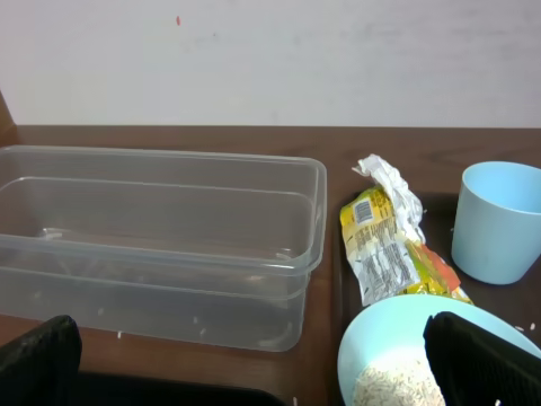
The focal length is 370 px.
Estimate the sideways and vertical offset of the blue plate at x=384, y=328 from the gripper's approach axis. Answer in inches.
You'd move 3.5 inches right and 4.3 inches down.
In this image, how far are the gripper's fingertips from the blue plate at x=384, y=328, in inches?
I'd put it at 7.0 inches.
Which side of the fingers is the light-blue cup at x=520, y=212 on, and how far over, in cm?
Roughly 18.6 centimeters right.
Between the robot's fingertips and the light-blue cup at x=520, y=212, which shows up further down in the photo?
In the photo, the robot's fingertips appear further down.
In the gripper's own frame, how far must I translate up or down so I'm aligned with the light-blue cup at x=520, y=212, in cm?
It's 4.5 centimeters down in the gripper's frame.
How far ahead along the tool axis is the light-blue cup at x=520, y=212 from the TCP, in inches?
About 6.1 inches along the axis.
